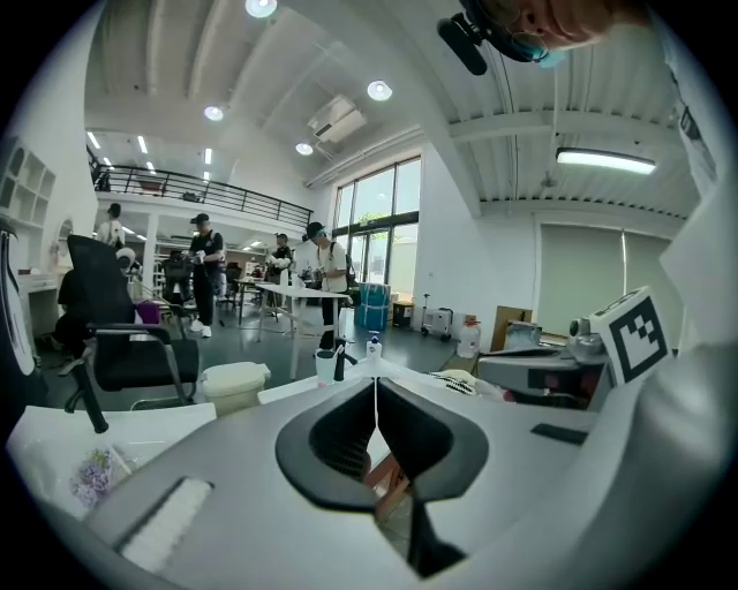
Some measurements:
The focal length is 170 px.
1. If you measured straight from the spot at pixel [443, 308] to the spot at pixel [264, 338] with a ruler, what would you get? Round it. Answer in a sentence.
distance from the spot at pixel [443, 308] to the spot at pixel [264, 338] is roughly 2.9 meters
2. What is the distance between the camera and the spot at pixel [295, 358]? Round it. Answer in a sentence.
The distance between the lens and the spot at pixel [295, 358] is 1.4 meters.
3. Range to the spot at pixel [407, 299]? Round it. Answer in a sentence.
From the lens, the spot at pixel [407, 299] is about 4.0 meters away.
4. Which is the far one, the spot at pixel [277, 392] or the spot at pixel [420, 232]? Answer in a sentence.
In terms of distance to the camera, between the spot at pixel [277, 392] and the spot at pixel [420, 232] the larger belongs to the spot at pixel [420, 232].
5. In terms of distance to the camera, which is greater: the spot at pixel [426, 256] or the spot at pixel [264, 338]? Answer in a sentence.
Of the spot at pixel [426, 256] and the spot at pixel [264, 338], the more distant from the viewpoint is the spot at pixel [426, 256].
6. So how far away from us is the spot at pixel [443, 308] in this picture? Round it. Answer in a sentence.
Relative to the camera, the spot at pixel [443, 308] sits at a depth of 3.0 meters.
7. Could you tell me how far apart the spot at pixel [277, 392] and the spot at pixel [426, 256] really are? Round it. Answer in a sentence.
The distance of the spot at pixel [277, 392] from the spot at pixel [426, 256] is about 3.5 meters.
